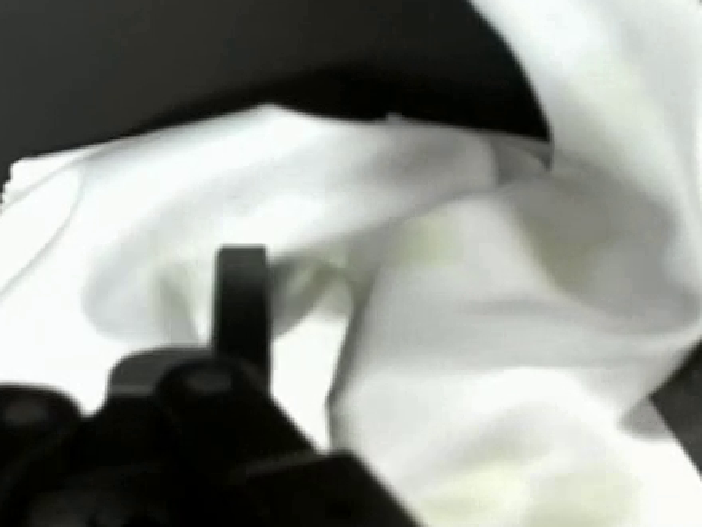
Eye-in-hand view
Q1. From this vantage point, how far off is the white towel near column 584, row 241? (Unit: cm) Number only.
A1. 16.1

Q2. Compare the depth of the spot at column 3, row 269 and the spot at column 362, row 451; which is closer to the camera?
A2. spot at column 362, row 451

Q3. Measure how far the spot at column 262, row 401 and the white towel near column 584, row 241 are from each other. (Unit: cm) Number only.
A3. 5.9

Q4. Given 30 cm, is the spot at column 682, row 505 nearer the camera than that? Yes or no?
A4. yes

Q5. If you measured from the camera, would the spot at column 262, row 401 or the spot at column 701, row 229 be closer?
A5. spot at column 262, row 401

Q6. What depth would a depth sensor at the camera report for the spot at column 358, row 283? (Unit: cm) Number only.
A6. 16.8

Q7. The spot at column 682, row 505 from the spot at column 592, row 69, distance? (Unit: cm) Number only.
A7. 6.4

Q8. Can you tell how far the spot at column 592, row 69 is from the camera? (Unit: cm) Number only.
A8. 15.6

